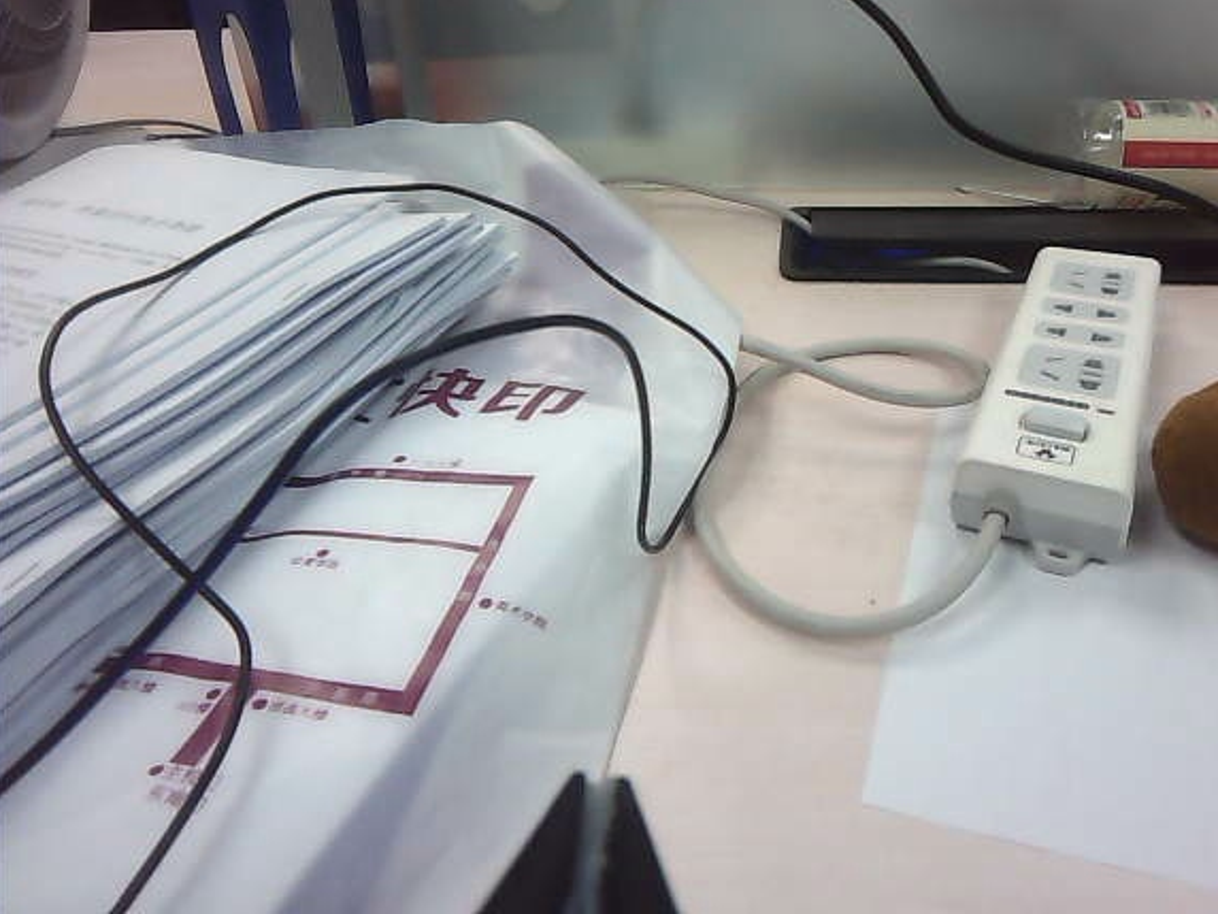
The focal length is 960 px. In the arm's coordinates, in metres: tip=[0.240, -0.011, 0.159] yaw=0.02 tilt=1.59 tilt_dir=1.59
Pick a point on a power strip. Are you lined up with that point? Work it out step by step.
Power strip: at (1050, 454)
Where the gripper would land if it went straight down: below the image
Gap right in the image ≈ 0.122 m
Gap up in the image ≈ 0.221 m
Image right, in the arm's axes = (cos(yaw), sin(yaw)) = (cos(0.02), sin(0.02)) = (1.000, 0.020)
Image up, in the arm's axes = (-sin(yaw), cos(yaw)) = (-0.020, 1.000)
Move = gap right × image right + gap up × image up = 0.122 × (1.000, 0.020) + 0.221 × (-0.020, 1.000) = (0.118, 0.223) m
New position = tip + move = (0.240, -0.011) + (0.118, 0.223) = (0.358, 0.212) m
Distance to move = √(0.118² + 0.223²) = 0.252 m
Lined up (within 0.02 m)? 0.252 ≥ 0.02, so no
